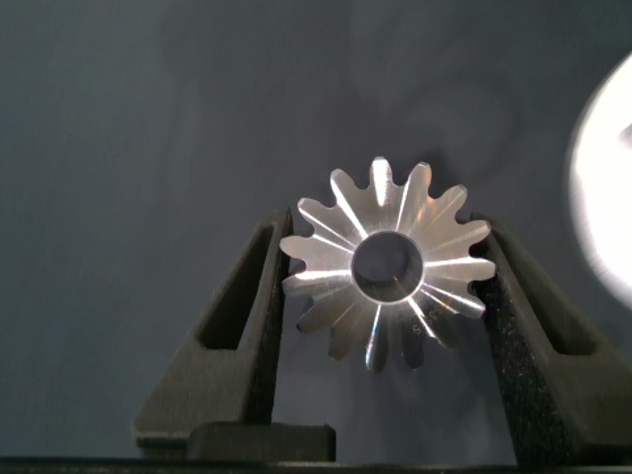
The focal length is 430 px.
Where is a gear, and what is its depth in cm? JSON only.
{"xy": [398, 308], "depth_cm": 9.9}
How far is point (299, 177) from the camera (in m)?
0.20
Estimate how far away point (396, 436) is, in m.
0.21
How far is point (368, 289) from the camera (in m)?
0.10
